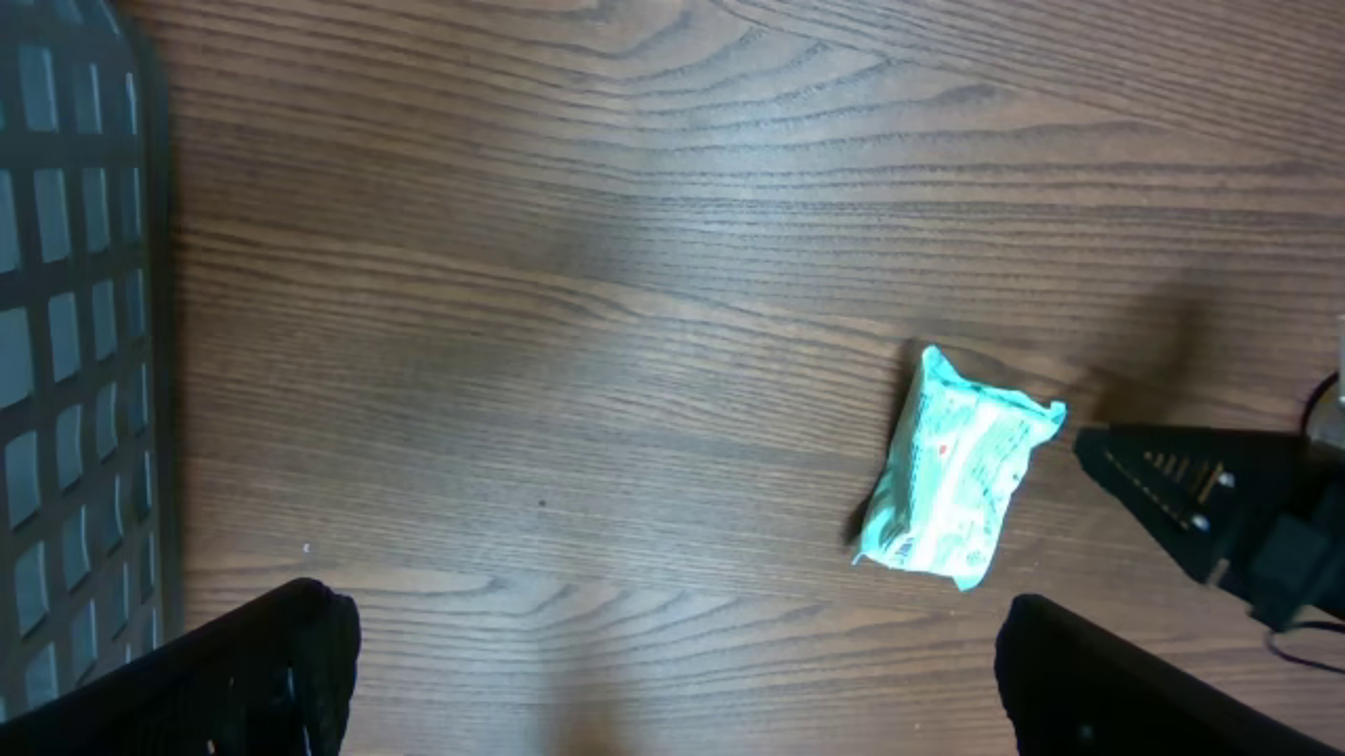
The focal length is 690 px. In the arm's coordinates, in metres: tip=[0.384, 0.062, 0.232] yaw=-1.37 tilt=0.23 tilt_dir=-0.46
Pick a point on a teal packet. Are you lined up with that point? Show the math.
Teal packet: at (974, 427)
Going straight down, the gripper lands at: (600, 315)
Offset right in the image ≈ 0.185 m
Offset up in the image ≈ -0.056 m
Image right, in the arm's axes = (cos(yaw), sin(yaw)) = (cos(-1.37), sin(-1.37)) = (0.199, -0.980)
Image up, in the arm's axes = (-sin(yaw), cos(yaw)) = (0.980, 0.199)
Move = offset right · image right + offset up · image up = 0.185 · (0.199, -0.980) + (-0.056) · (0.980, 0.199) = (-0.018, -0.192) m
Target = tip + move = (0.384, 0.062) + (-0.018, -0.192) = (0.366, -0.130) m
Length of the move = √((-0.018)² + (-0.192)²) = 0.193 m
Lined up (within 0.02 m)? 0.193 ≥ 0.02, so no
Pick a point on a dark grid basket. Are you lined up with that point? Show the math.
Dark grid basket: at (91, 576)
Going straight down, the gripper lands at: (600, 315)
Offset right in the image ≈ -0.181 m
Offset up in the image ≈ -0.072 m
Image right, in the arm's axes = (cos(yaw), sin(yaw)) = (cos(-1.37), sin(-1.37)) = (0.199, -0.980)
Image up, in the arm's axes = (-sin(yaw), cos(yaw)) = (0.980, 0.199)
Move = offset right · image right + offset up · image up = -0.181 · (0.199, -0.980) + (-0.072) · (0.980, 0.199) = (-0.107, 0.163) m
Target = tip + move = (0.384, 0.062) + (-0.107, 0.163) = (0.277, 0.225) m
Length of the move = √((-0.107)² + 0.163²) = 0.195 m
Lined up (within 0.02 m)? 0.195 ≥ 0.02, so no
